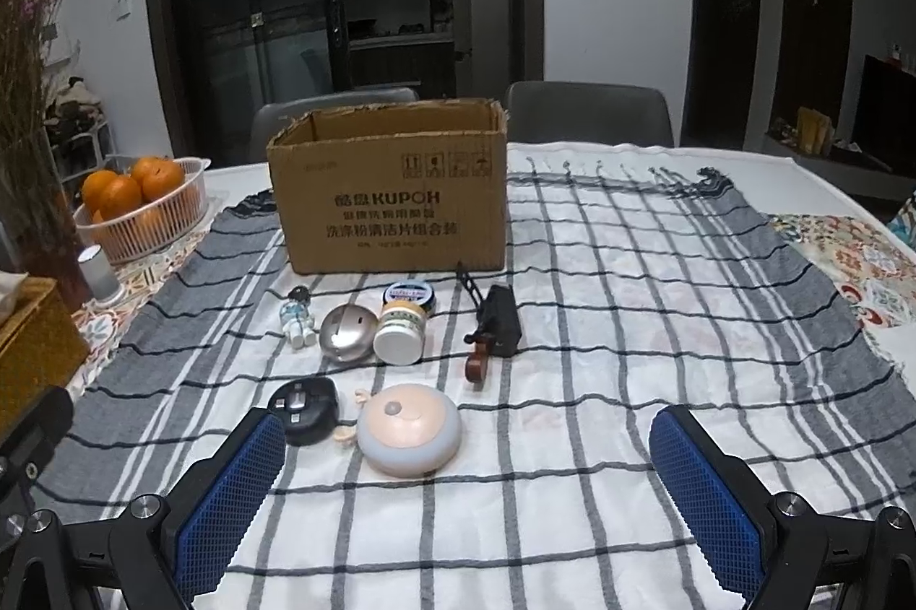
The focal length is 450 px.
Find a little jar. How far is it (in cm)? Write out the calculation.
Position in the image: (400, 338)
Opposite edges: (396, 364), (403, 300)
Apparent size = sqrt((403 - 396)^2 + (364 - 300)^2) = 64 px
Physical size: about 5.2 cm
Distance = focal length * physical size / apparent size = 450 * 5.2 / 64 = 36.6 cm
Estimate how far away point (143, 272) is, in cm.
49.7
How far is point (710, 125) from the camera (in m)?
2.71
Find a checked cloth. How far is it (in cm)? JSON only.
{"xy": [537, 579], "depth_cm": 21.0}
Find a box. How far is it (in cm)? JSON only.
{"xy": [376, 188], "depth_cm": 40.3}
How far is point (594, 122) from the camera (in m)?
0.84
